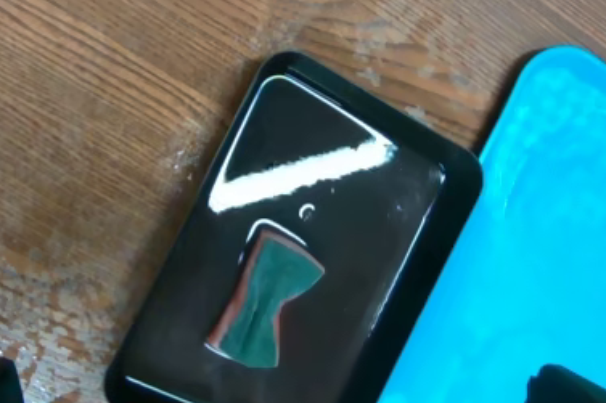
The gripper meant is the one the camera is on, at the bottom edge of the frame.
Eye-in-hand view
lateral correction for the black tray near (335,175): right
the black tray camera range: 40 cm
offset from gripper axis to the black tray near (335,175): right: 5 cm and down: 9 cm
